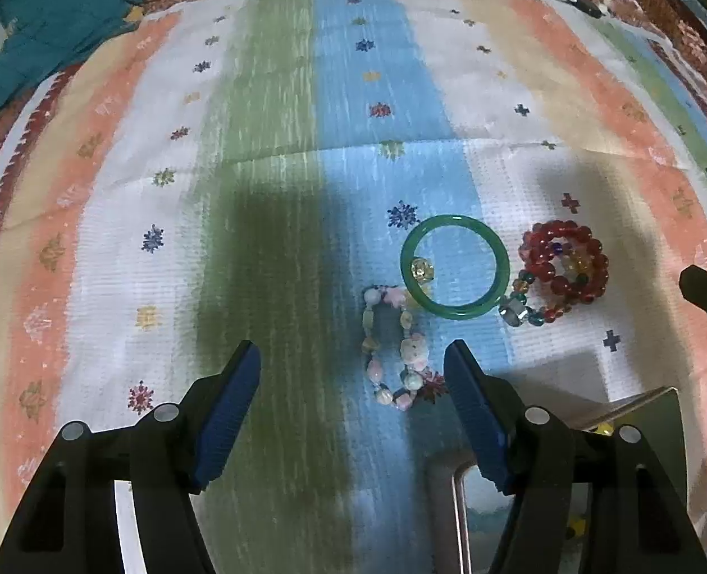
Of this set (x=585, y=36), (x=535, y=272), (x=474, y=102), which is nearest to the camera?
(x=535, y=272)

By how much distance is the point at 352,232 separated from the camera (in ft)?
0.767

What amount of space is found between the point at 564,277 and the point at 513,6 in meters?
0.483

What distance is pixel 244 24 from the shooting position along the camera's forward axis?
0.340 meters

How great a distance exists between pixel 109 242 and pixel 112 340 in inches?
3.30

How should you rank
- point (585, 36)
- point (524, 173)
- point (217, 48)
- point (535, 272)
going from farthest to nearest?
point (585, 36) > point (217, 48) > point (524, 173) > point (535, 272)

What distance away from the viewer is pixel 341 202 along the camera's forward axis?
242 mm

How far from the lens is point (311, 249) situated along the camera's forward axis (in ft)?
0.752

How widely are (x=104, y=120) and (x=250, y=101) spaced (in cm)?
18.9

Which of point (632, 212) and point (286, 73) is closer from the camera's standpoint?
point (632, 212)

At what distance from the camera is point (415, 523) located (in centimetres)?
16.6

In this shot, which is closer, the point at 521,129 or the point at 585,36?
the point at 521,129

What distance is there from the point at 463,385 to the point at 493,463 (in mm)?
29

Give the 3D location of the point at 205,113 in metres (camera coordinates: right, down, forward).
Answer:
(-0.144, -0.165, 0.280)

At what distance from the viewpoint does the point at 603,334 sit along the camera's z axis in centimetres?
20.3

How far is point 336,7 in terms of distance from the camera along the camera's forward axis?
352 mm

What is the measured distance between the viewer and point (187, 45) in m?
0.331

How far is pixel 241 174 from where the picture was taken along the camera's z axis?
0.251 metres

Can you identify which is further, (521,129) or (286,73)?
(286,73)

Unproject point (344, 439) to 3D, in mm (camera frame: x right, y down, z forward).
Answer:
(-5, 88, 184)

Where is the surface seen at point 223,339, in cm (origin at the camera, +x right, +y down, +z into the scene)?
(-8.2, 3.4, 20.5)

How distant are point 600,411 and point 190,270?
30.4 centimetres

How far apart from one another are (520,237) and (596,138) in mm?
173
